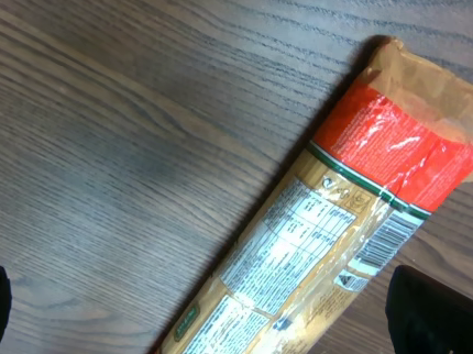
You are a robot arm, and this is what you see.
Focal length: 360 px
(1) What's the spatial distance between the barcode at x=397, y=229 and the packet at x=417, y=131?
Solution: Approximately 58 mm.
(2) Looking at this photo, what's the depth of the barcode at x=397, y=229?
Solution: Approximately 201 mm.
